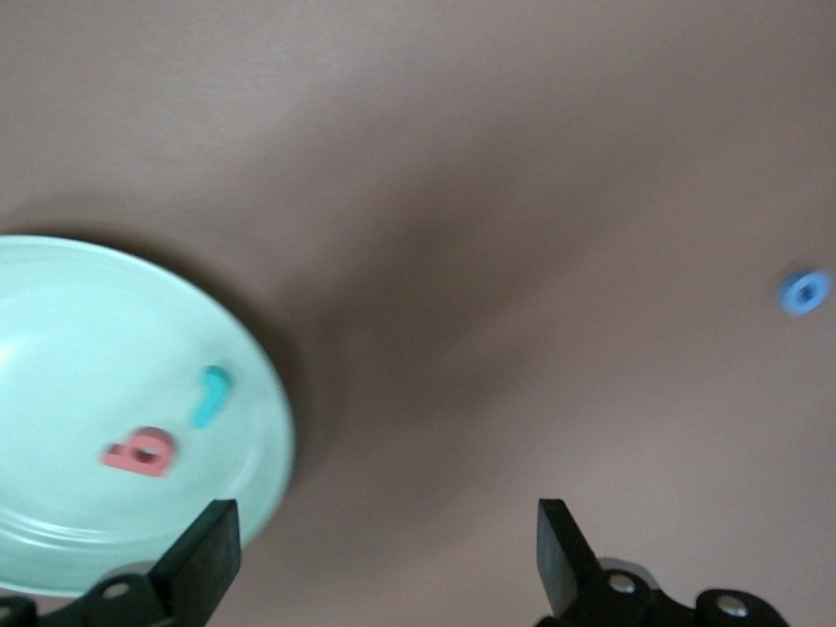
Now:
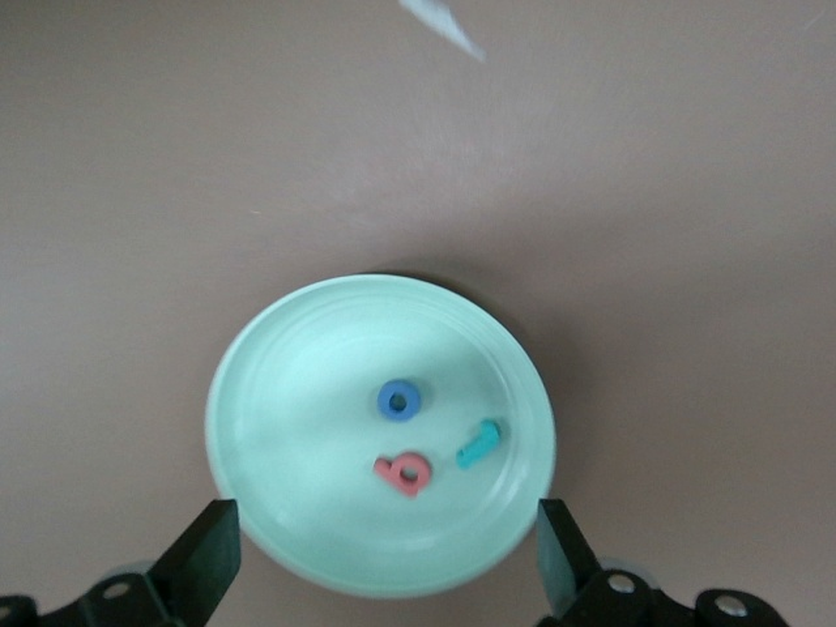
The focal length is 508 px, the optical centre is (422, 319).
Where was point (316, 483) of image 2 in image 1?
[50, 494]
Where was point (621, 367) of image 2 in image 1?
[336, 266]
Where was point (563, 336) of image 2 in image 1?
[257, 249]
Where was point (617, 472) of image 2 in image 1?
[378, 378]
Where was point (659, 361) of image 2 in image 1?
[375, 246]
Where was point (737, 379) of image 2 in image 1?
[467, 242]
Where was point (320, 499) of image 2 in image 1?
[64, 509]
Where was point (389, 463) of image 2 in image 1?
[121, 448]
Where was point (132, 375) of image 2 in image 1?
out of view
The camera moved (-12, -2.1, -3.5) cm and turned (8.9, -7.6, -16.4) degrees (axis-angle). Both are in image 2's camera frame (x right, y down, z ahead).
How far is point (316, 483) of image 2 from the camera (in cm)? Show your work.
Same point in image 1: (50, 494)
Lens distortion: small
Without the rotation = (50, 494) rotated by (-8.9, 7.6, 16.4) degrees = (87, 465)
Disparity in x = 87 - 316 = -229 px
Pixels from centre = 87 - 422 = -335 px
Depth = (focal length * move right - pixels from centre * move ahead) / disparity = (508 * (-12) - (-335) * (-3.5)) / (-229) = (-6096 - 1172.5) / (-229) = -7268.5 / (-229) = 31.7 cm
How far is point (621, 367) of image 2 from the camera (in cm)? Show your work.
Same point in image 1: (336, 266)
Lens distortion: small
Without the rotation = (336, 266) rotated by (-8.9, 7.6, 16.4) degrees = (411, 332)
Disparity in x = 411 - 621 = -210 px
Pixels from centre = 411 - 422 = -11 px
Depth = (focal length * move right - pixels from centre * move ahead) / disparity = (508 * (-12) - (-11) * (-3.5)) / (-210) = (-6096 - 38.5) / (-210) = -6134.5 / (-210) = 29.2 cm
